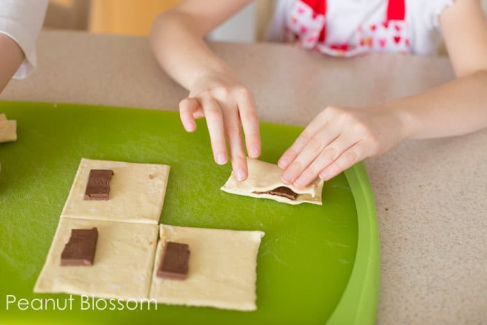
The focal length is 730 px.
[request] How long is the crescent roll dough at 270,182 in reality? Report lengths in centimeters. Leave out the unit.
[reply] 9
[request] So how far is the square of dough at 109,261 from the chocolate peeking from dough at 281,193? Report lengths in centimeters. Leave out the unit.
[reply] 18
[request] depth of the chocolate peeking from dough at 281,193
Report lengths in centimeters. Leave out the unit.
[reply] 70
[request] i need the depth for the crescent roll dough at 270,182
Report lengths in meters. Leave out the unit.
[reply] 0.70
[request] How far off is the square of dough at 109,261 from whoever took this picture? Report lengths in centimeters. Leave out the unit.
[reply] 63
